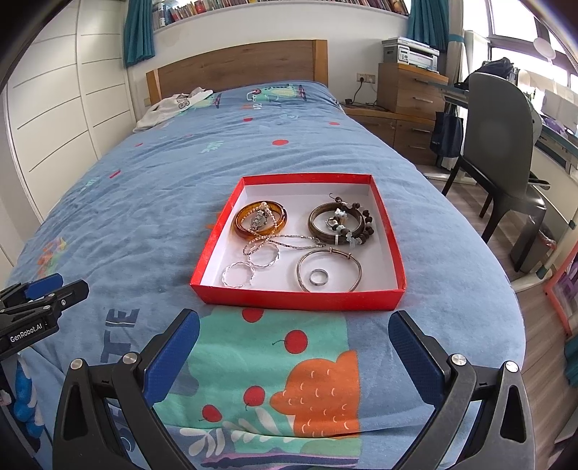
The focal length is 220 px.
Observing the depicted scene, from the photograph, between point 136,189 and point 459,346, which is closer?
point 459,346

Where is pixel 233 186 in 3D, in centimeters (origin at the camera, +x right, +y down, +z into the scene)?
(-10.7, -10.7, 37.6)

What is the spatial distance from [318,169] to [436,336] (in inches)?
13.43

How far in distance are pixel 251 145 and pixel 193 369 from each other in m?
0.538

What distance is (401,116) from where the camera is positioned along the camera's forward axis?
4.374 ft

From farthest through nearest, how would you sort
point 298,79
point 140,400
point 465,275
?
point 298,79, point 465,275, point 140,400

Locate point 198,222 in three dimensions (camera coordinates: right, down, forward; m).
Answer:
(-0.141, -0.036, 0.306)

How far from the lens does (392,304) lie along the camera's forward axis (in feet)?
0.602

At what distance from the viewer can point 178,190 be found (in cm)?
37.9

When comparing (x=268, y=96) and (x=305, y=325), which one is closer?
(x=305, y=325)

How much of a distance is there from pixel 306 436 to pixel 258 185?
327 millimetres

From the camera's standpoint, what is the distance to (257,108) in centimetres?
98.6

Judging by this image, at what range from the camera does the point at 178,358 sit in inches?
3.10

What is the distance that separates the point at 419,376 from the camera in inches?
2.74

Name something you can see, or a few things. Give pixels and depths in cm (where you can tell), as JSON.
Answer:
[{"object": "grey chair", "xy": [505, 151]}, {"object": "small ring", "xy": [319, 278]}, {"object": "bead bracelet", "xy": [318, 227]}, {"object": "amber bangle", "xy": [241, 227]}, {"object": "red box", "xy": [300, 300], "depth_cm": 18.9}, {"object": "silver bangle", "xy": [355, 269]}]

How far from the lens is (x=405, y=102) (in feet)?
4.106

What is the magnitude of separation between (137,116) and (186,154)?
1864 mm

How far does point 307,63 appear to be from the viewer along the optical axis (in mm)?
1318
